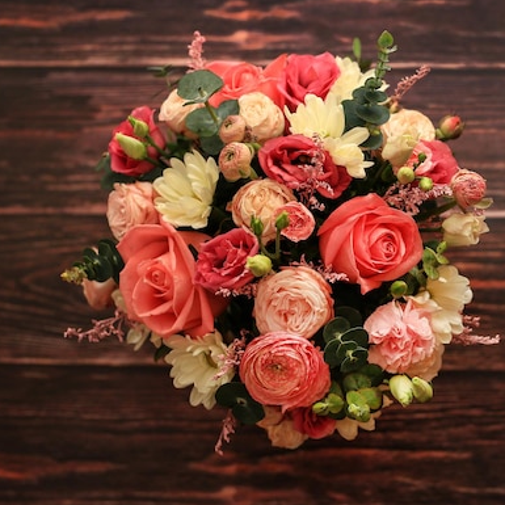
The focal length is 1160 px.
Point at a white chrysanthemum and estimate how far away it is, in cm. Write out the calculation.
Position in the image: (331, 133)
Endpoints: (301, 104), (369, 167)
Span in the image = sqrt((369 - 301)^2 + (167 - 104)^2) = 93 px
Physical span ≈ 6.0 cm
Distance from the camera = focal length * physical span / span in the image = 1160 * 6.0 / 93 = 74.8 cm
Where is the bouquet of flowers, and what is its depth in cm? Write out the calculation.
Position in the image: (286, 240)
Endpoints: (117, 126), (491, 343)
Span in the image = sqrt((491 - 117)^2 + (343 - 126)^2) = 432 px
Physical span ≈ 28.0 cm
Distance from the camera = focal length * physical span / span in the image = 1160 * 28.0 / 432 = 75.2 cm
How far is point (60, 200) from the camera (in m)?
0.97
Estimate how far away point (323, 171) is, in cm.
74.6
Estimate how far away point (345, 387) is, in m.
0.75
